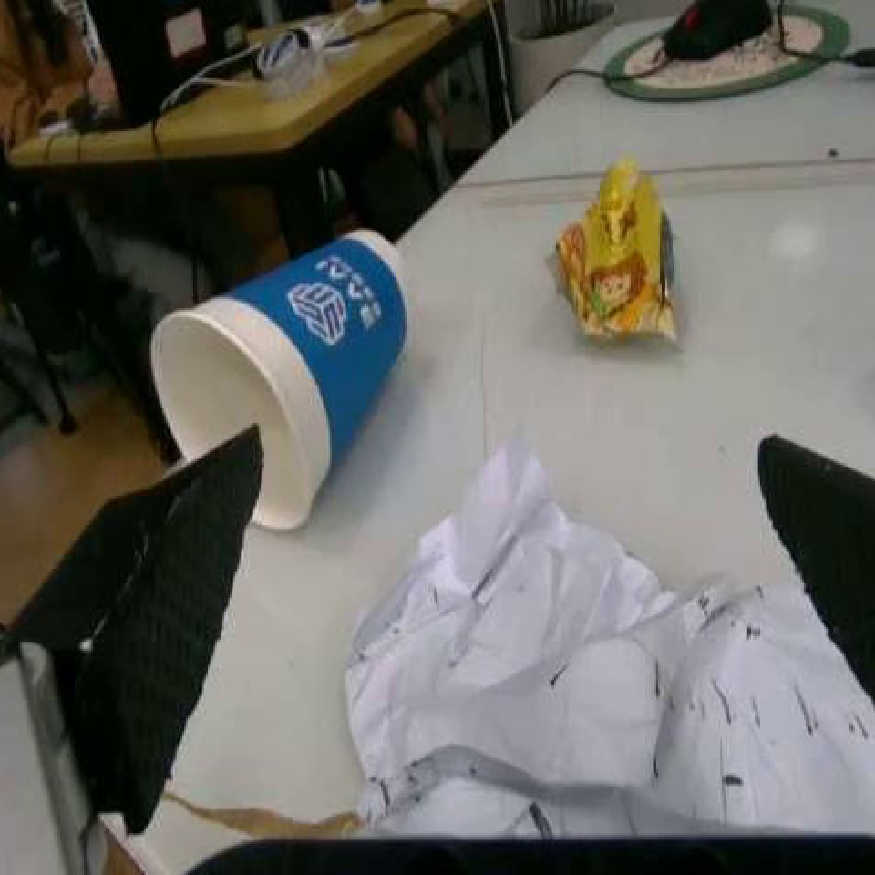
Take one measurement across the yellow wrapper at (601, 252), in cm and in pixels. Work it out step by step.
Actual span ≈ 5.7 cm
Edge pixels: (554, 255), (671, 249)
Apparent span = √((671 − 554)² + (255 − 249)²) = 117 px
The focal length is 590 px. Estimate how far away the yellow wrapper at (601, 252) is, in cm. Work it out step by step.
Distance from the camera = focal length × actual span / apparent span = 590 × 5.7 / 117 = 28.7 cm
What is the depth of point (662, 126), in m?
0.454
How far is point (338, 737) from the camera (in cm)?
18.8
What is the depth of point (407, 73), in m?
1.126
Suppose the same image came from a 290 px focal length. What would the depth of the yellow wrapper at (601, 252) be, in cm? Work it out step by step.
Distance from the camera = focal length × actual span / apparent span = 290 × 5.7 / 117 = 14.1 cm
